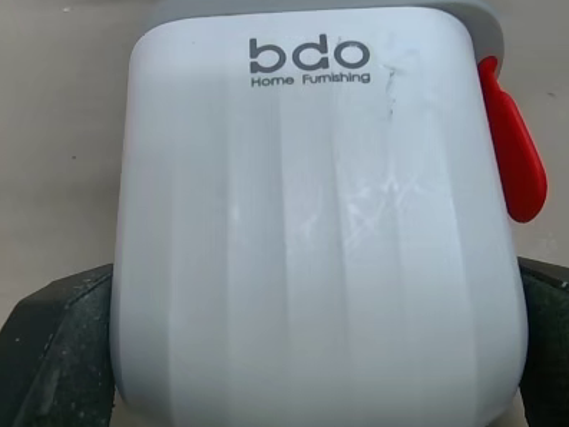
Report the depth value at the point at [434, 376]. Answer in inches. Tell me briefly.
2.7 inches or so.

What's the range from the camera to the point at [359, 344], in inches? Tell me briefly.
Depth: 2.7 inches.

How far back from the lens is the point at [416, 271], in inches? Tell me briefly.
2.9 inches.

